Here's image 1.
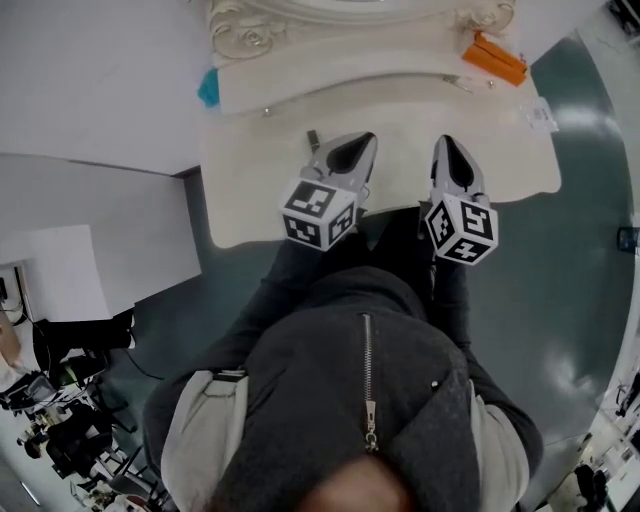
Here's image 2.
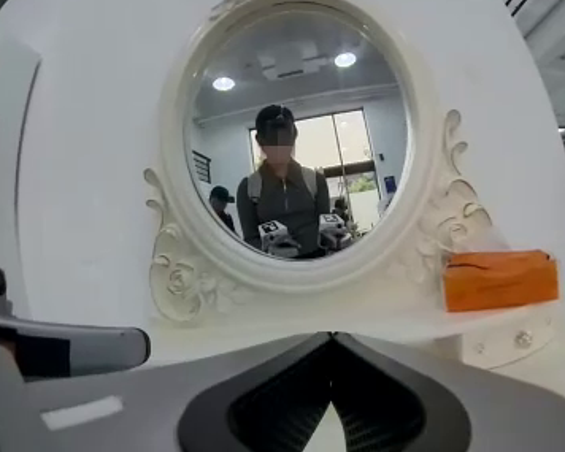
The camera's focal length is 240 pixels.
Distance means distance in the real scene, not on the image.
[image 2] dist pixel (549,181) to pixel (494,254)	0.325 m
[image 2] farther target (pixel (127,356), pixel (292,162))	Pixel (292,162)
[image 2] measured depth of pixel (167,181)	0.455 m
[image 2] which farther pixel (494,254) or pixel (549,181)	Pixel (549,181)
